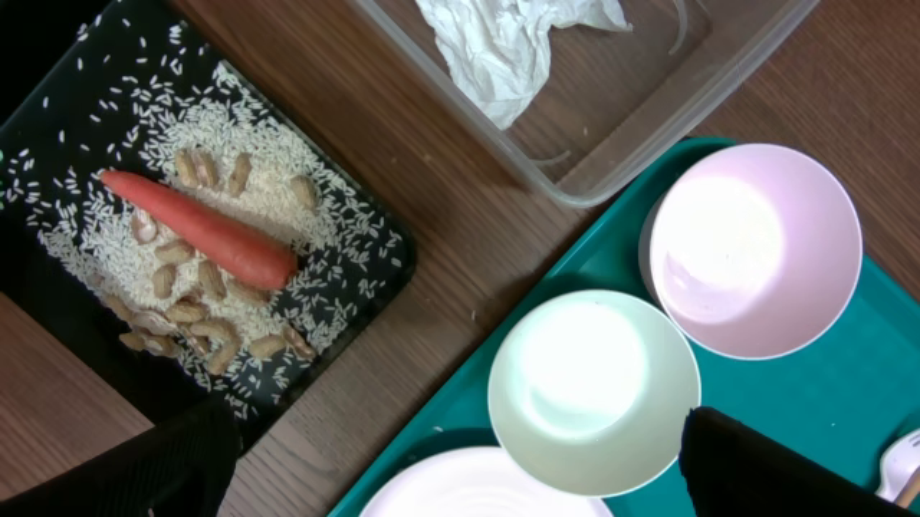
jaw alignment to the pink plate at (x=465, y=483) (cm; positive means left and up): 0, -19
left or right from the jaws to the white bowl at (x=595, y=395): right
the teal tray at (x=828, y=399) forward offset from fingertips along the tool axis (cm): 16
lateral gap from the jaws to the teal tray at (x=828, y=399) (cm; use signs: + is left): -24
forward reach from fingertips to the pink plate at (x=465, y=483) (cm): 14
